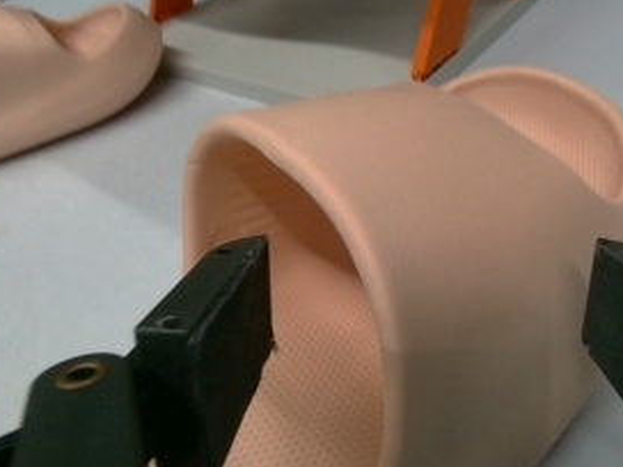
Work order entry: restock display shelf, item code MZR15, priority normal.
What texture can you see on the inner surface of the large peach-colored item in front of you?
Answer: It has a fine pattern of small, closely spaced dots.
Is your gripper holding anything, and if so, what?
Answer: Nothing appears to be firmly held
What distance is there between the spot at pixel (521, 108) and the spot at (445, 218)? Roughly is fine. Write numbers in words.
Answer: ten centimetres
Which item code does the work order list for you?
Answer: Item code MZR15
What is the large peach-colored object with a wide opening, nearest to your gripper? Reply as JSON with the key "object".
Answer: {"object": "slipper"}
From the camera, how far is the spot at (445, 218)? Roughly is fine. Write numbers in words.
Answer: nine centimetres
